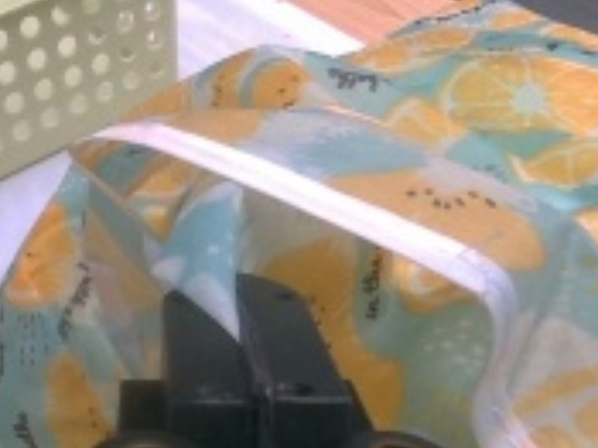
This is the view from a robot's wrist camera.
Between pixel column 387, row 340 and pixel column 305, row 18, the nearer to the camera turns out to be pixel column 387, row 340.
In this image, the depth of pixel column 370, row 350 is roughly 4.8 inches.
The distance between the lens and pixel column 281, row 247 is 5.0 inches.
